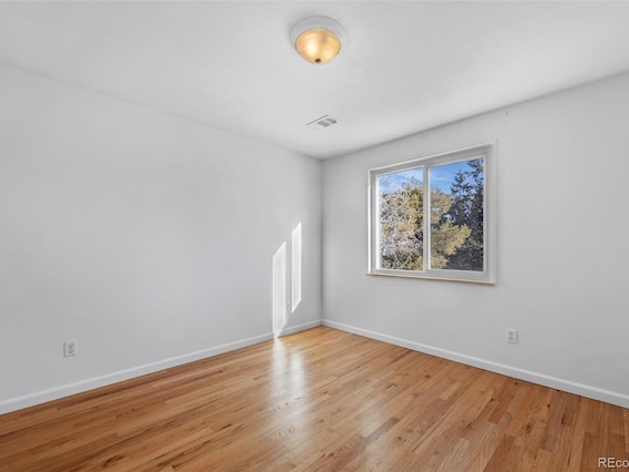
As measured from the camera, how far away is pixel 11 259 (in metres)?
2.22

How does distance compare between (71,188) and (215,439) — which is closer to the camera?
(215,439)

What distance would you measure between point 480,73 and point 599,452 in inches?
99.8

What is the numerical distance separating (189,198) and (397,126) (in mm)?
2313

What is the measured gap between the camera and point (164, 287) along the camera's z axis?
2969 mm

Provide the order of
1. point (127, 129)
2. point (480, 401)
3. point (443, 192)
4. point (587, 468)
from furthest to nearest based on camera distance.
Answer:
point (443, 192), point (127, 129), point (480, 401), point (587, 468)

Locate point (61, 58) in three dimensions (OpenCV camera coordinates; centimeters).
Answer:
(-175, -123, 213)

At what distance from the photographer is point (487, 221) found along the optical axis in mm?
2954

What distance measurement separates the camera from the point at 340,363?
3048mm

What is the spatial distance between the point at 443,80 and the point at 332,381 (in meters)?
2.63

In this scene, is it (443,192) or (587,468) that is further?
(443,192)

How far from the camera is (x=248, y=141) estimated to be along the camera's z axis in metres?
3.66

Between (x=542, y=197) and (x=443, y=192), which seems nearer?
(x=542, y=197)

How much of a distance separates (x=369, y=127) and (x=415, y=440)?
282 cm

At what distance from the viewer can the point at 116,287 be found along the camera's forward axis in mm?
2681

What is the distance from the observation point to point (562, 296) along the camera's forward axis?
2502 mm

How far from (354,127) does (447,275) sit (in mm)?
1879

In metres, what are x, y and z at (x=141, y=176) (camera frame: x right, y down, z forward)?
(-1.60, -0.55, 2.83)

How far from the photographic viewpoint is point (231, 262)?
3.50 metres

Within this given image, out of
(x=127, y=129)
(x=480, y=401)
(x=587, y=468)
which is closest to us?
(x=587, y=468)

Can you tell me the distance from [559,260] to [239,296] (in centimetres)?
311

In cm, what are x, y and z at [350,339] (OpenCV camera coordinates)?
(45, 129, 383)

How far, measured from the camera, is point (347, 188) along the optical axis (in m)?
4.25
